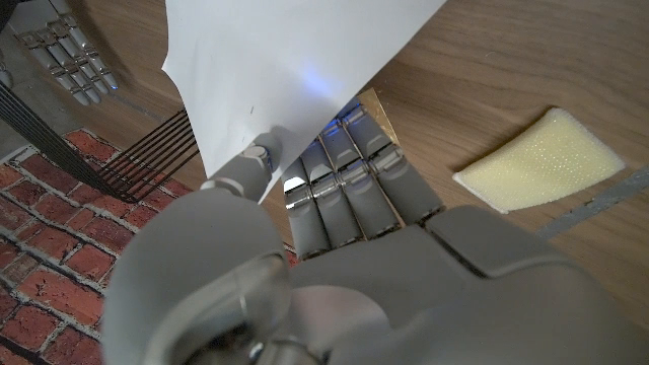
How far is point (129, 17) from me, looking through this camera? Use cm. 36 cm from the camera.
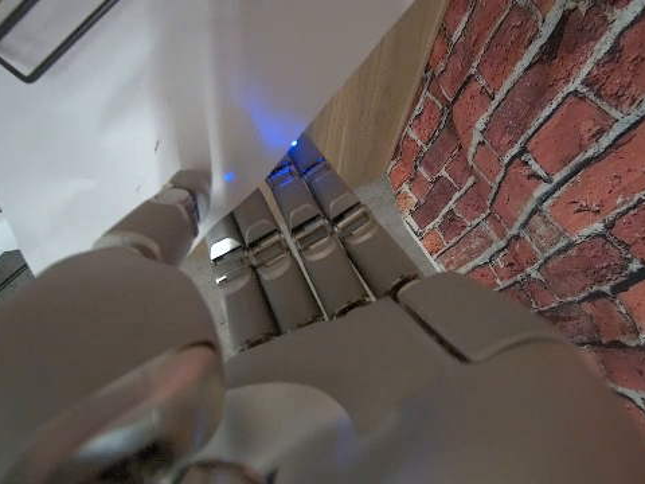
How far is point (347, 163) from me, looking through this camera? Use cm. 76 cm from the camera.
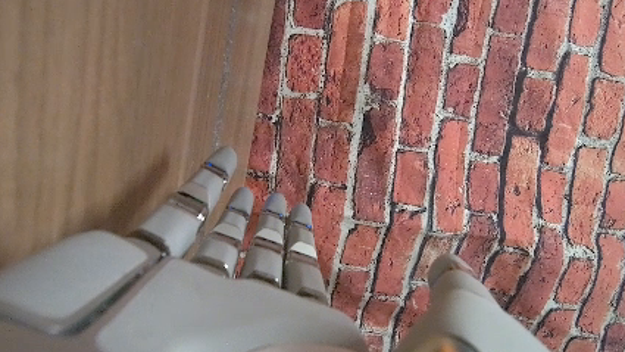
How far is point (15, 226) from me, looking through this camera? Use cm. 9 cm from the camera.
